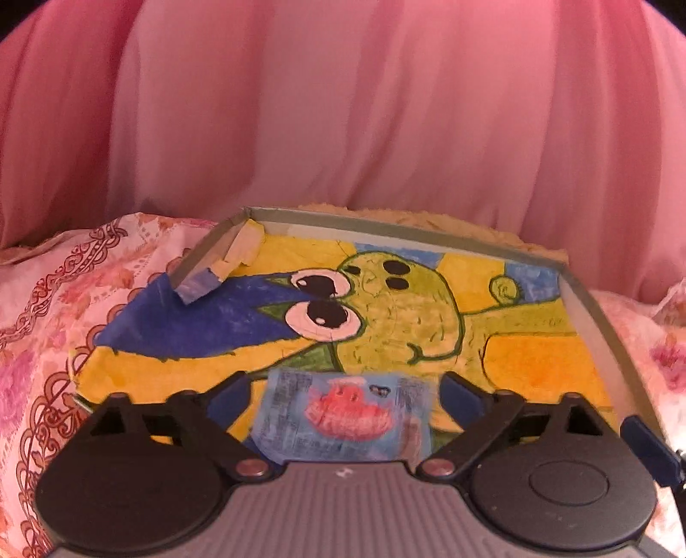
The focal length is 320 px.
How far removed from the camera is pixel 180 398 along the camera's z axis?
88 mm

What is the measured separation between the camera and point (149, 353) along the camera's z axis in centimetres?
16.3

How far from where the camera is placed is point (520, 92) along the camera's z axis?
0.909 feet

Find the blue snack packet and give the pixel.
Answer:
(343, 414)

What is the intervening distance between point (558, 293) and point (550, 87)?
25.0 cm

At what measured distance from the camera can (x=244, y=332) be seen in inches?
8.41

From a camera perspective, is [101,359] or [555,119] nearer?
[101,359]

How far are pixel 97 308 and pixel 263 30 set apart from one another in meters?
0.362

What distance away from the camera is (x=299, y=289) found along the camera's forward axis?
257 millimetres

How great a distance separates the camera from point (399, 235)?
12.17 inches

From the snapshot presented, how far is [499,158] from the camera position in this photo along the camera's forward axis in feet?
1.123

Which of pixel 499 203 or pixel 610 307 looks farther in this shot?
pixel 499 203

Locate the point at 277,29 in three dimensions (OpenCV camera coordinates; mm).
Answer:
(-85, -336, 285)

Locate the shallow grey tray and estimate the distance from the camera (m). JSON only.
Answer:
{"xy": [600, 317], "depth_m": 0.218}

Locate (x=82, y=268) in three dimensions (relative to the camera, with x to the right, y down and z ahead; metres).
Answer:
(-0.295, -0.032, 0.265)

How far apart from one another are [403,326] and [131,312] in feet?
0.622

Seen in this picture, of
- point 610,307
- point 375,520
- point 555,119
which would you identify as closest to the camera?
point 375,520

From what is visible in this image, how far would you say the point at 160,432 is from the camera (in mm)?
79

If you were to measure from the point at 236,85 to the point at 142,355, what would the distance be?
33.3 centimetres
